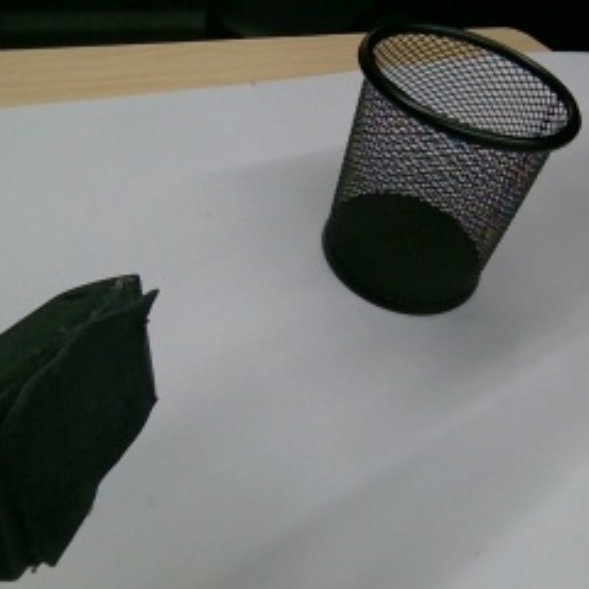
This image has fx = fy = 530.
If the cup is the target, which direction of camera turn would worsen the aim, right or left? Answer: left
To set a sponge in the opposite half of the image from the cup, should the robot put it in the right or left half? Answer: left
